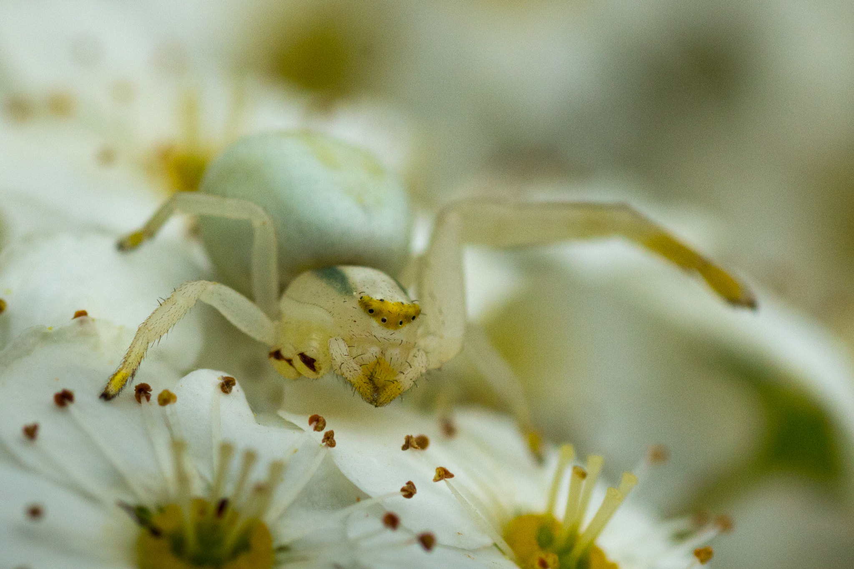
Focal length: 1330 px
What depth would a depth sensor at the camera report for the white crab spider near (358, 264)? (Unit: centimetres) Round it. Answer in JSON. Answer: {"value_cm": 3}
